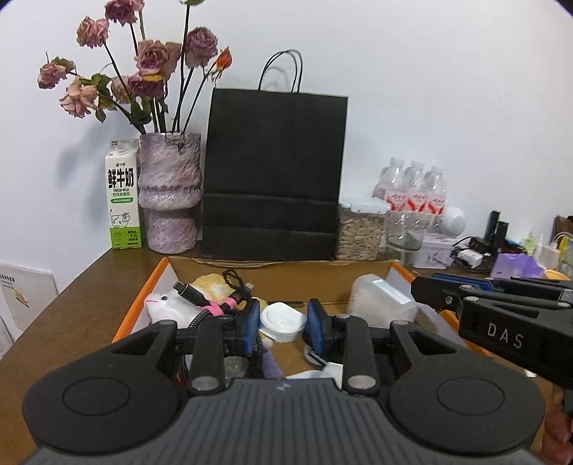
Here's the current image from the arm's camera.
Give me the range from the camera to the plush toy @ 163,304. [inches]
Roughly 8.5 inches
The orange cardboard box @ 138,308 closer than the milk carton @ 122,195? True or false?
True
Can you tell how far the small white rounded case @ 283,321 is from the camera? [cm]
Roughly 14.6 centimetres
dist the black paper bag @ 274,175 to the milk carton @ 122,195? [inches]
Roughly 12.6 inches
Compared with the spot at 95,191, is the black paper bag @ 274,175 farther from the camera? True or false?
False
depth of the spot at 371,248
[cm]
Roughly 54.8 centimetres
